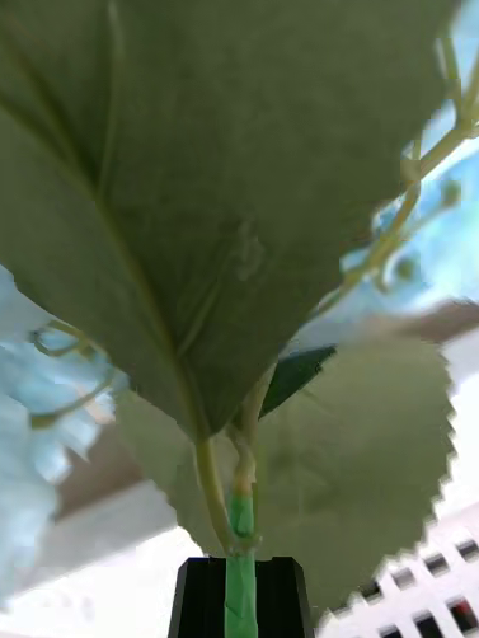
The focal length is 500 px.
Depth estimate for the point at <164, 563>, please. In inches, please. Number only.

11

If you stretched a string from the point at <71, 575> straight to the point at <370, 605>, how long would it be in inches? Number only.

10

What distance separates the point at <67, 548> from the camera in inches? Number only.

7

